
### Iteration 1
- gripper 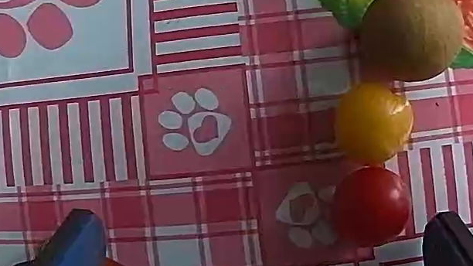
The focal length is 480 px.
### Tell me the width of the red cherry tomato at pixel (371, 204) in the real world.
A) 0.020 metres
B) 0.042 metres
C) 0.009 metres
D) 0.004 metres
A


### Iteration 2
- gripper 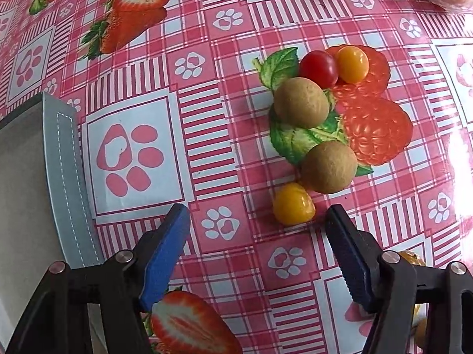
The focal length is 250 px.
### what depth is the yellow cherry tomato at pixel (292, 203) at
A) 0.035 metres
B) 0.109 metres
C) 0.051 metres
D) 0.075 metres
B


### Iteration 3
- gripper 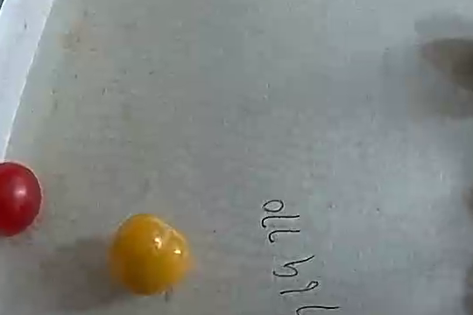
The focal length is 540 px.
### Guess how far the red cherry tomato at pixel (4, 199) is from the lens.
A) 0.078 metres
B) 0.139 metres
B

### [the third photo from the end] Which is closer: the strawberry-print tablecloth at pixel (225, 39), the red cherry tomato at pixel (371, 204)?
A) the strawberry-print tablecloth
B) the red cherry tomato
B


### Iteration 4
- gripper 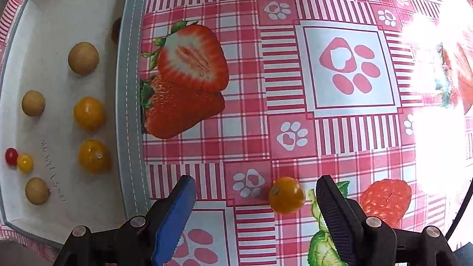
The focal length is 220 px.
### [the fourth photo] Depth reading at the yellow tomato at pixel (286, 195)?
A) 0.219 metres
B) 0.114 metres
B

